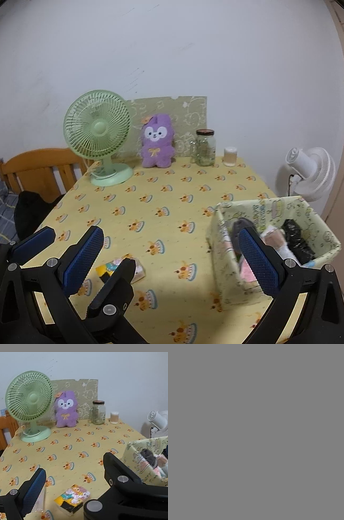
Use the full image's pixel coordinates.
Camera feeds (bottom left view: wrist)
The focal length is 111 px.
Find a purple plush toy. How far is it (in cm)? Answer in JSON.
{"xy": [66, 412], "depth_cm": 60.5}
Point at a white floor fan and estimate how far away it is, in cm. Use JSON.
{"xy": [164, 423], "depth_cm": 68.9}
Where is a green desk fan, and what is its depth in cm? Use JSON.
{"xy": [30, 404], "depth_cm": 37.7}
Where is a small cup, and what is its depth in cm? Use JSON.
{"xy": [114, 417], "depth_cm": 67.3}
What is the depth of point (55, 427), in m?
0.64
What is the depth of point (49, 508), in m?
0.22
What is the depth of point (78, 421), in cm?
72.2
